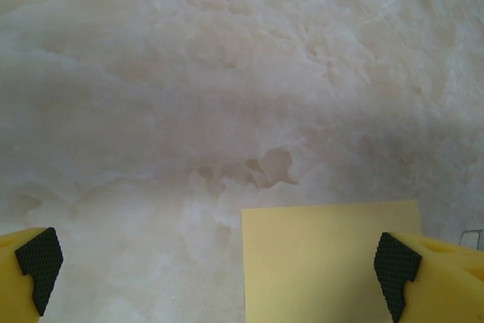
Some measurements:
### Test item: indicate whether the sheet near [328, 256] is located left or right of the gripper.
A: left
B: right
B

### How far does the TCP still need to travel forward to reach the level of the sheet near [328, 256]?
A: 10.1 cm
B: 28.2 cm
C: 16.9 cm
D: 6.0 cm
A

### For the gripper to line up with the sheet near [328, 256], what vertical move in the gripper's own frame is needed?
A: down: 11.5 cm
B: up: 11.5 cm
A

